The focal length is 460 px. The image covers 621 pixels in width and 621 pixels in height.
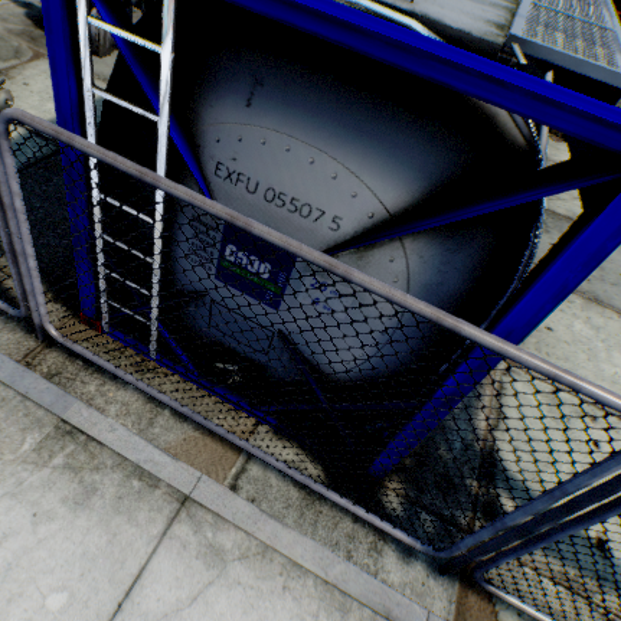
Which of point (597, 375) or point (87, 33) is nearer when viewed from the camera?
point (87, 33)

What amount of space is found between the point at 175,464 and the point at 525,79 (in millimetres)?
3220

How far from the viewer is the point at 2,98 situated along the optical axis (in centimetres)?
477

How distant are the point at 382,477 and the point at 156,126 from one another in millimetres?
3024

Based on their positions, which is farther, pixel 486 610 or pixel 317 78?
pixel 486 610

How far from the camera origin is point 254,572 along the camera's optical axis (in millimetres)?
3167

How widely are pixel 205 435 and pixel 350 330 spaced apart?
162 centimetres

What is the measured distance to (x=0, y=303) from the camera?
371 centimetres

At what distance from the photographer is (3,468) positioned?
3.08 m

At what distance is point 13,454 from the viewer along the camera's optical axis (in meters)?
3.16

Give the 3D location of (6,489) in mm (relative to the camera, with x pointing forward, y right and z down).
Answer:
(3000, -2126, 1247)

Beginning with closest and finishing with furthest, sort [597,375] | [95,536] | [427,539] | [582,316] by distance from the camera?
[95,536] → [427,539] → [597,375] → [582,316]

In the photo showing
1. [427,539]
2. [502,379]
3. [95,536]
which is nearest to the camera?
[95,536]

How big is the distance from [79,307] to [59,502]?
70.9 inches

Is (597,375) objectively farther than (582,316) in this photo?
No

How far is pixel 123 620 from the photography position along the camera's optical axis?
276 centimetres

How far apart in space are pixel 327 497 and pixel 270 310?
5.06 feet

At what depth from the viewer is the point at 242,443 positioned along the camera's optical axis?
11.7 ft

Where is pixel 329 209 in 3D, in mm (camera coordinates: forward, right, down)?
(2440, 84, -529)

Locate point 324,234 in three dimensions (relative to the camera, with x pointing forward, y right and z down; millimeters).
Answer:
(2523, 63, -415)

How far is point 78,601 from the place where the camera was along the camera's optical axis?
274 cm

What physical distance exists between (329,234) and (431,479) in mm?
2573

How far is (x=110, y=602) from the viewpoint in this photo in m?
2.79
